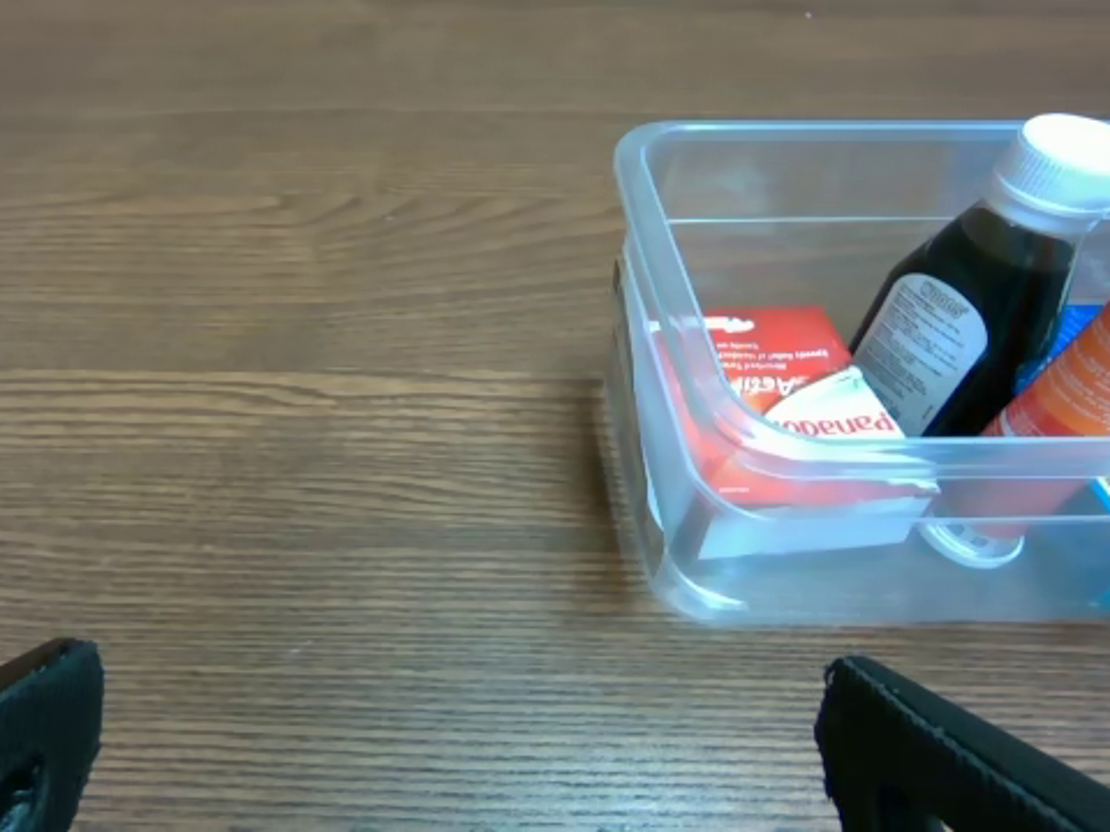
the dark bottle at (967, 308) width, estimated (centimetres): 4.0
